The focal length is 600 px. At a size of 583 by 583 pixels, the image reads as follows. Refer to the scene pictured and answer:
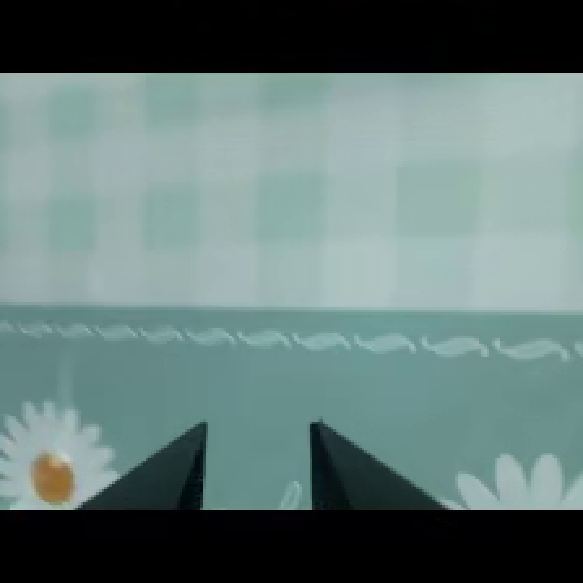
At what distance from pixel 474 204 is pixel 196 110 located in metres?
0.18

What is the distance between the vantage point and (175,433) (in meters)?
0.39

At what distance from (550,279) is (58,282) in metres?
0.32

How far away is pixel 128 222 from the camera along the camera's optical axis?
39.8cm

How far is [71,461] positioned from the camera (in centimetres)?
43.6

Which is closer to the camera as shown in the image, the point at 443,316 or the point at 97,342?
the point at 443,316

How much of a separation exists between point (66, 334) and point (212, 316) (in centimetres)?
12.2

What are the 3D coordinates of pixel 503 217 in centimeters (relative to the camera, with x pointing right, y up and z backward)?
(12.5, 5.3, -29.9)

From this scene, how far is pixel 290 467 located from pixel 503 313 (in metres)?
0.15

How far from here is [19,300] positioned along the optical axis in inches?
17.57

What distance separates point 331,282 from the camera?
1.116 ft

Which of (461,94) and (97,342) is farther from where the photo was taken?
(97,342)

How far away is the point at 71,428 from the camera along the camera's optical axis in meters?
0.43

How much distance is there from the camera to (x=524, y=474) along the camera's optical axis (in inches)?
12.07

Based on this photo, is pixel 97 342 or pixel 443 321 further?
pixel 97 342

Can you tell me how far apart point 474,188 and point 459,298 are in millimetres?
56

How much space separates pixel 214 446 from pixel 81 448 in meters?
0.11

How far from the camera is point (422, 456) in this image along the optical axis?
1.071 feet

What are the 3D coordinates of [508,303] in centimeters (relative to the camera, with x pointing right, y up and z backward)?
(12.9, 1.0, -30.2)

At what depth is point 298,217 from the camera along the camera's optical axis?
0.35 meters

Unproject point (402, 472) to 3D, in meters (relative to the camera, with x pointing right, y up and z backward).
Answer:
(0.083, -0.083, -0.332)
